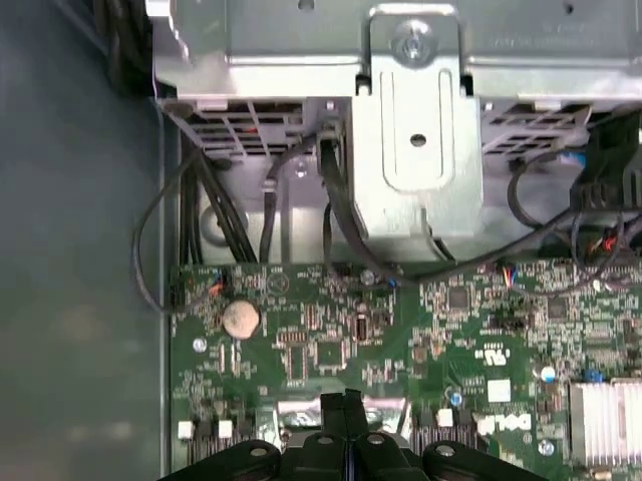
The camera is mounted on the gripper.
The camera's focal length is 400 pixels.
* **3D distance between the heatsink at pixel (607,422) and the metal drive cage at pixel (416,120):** 204 mm.
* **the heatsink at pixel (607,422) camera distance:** 219 mm.
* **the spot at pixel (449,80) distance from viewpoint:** 147 mm.
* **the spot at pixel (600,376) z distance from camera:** 223 mm.
